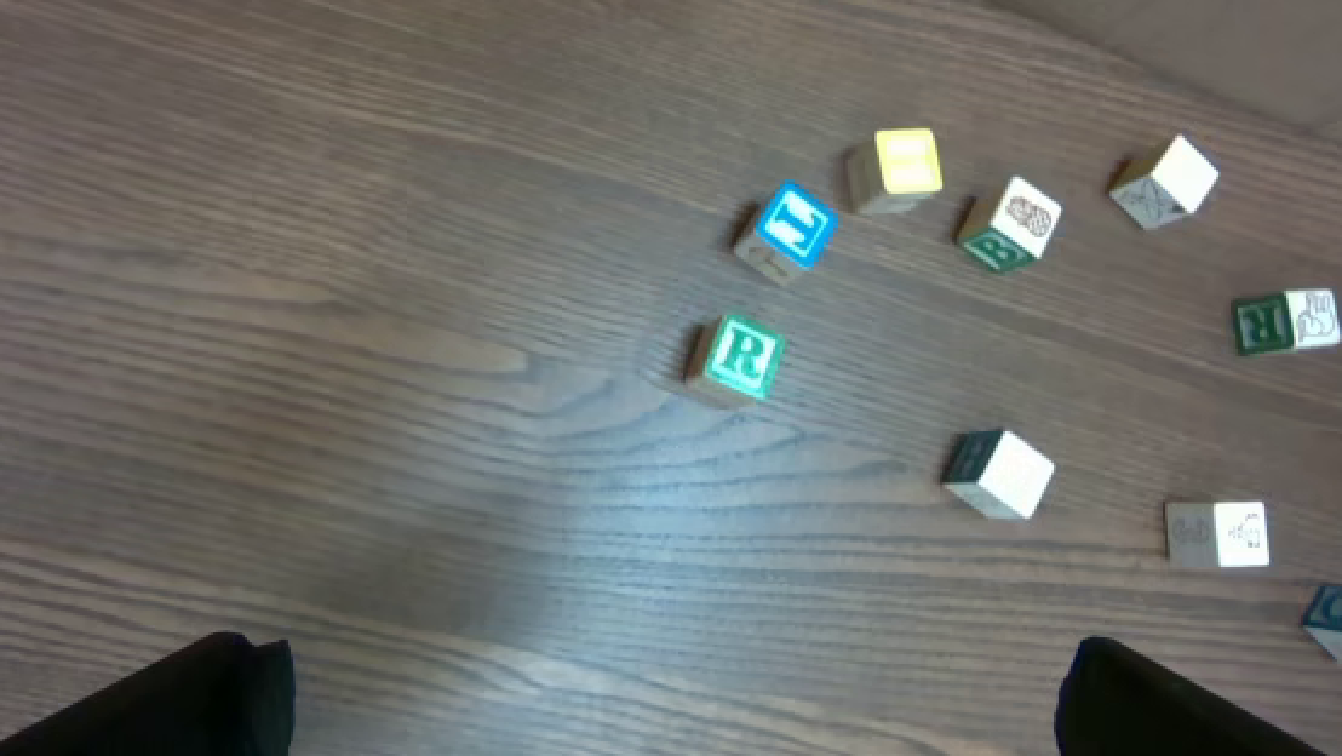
Input: If the image were rotated a full 360 degrees, which side would the wooden cube at 1008,228 be on, right or left?
Output: right
Input: After rotating this photo by 180 degrees, is the green-edged cube at 740,350 to the left or right of the wooden cube at 1008,228?
Output: right
